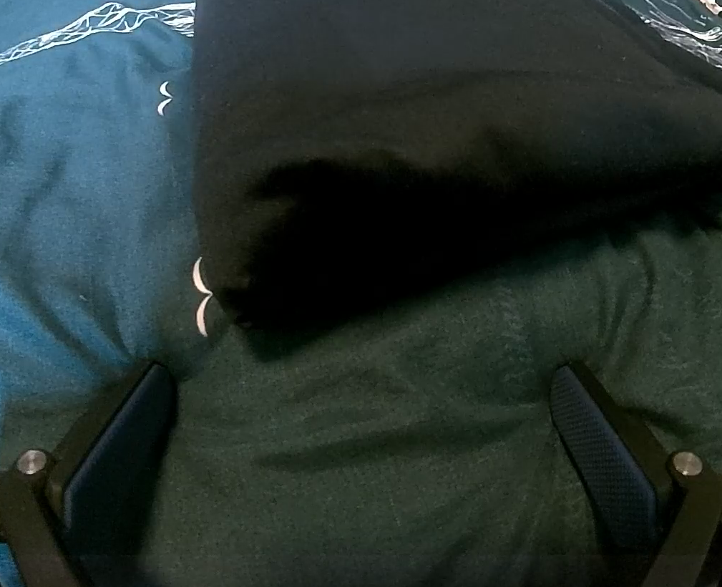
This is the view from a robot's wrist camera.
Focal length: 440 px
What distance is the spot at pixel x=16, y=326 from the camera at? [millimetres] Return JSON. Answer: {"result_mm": 95}
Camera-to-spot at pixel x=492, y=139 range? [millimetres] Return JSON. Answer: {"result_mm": 92}
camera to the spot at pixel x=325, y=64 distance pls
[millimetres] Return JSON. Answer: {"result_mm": 116}
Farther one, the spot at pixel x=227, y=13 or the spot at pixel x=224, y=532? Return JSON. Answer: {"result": "spot at pixel x=227, y=13"}
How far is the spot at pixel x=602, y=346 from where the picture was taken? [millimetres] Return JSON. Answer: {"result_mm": 101}
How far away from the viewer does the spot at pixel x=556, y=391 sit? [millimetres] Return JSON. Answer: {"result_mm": 96}
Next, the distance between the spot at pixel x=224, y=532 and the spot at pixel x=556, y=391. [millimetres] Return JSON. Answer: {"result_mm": 81}
